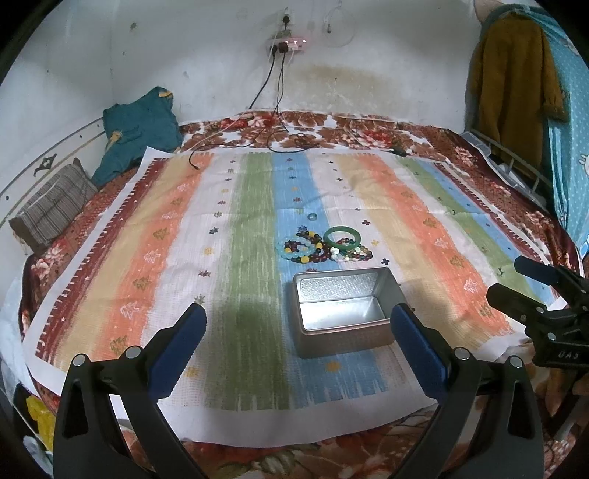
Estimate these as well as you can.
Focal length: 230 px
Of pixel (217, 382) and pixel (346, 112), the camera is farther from pixel (346, 112).
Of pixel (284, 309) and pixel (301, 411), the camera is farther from pixel (284, 309).
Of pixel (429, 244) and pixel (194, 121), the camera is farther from pixel (194, 121).
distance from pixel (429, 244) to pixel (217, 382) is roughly four hundred ninety-one millimetres
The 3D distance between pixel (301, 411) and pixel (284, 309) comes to one hundred fifty-four millimetres.
